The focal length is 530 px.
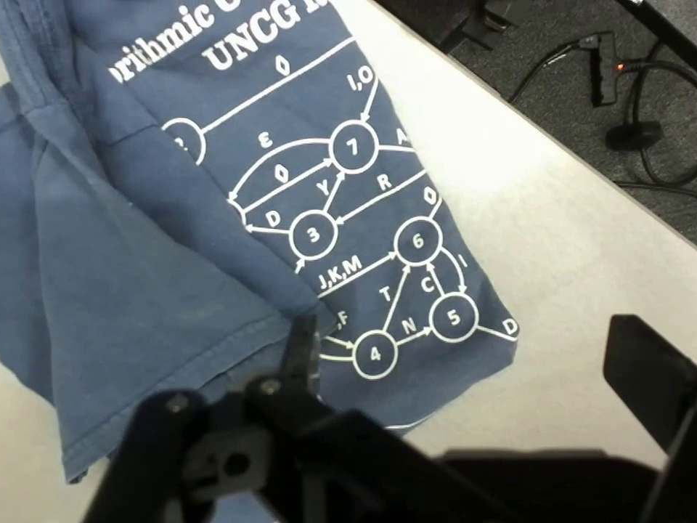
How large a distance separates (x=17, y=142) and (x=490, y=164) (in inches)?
10.18

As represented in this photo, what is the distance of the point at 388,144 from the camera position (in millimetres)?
290

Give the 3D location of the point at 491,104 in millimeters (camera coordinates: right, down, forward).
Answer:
(81, -89, 300)

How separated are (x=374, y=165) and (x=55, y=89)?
169 mm

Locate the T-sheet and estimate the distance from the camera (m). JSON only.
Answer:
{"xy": [129, 306], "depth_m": 0.304}

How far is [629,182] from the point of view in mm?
1035

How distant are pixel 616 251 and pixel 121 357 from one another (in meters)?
0.300

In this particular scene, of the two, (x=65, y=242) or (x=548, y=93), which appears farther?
(x=548, y=93)

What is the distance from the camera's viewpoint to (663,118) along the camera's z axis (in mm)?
1016

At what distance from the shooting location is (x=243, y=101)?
28.7cm

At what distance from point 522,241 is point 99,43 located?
256mm

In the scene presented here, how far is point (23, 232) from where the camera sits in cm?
29.6

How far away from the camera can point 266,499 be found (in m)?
0.114

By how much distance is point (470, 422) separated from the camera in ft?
1.102

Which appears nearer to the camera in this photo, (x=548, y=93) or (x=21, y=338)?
(x=21, y=338)

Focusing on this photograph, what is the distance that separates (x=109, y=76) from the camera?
0.923 feet

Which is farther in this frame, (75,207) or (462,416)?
(462,416)

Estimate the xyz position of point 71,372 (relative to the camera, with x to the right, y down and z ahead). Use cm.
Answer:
(-15.9, 6.4, 30.9)
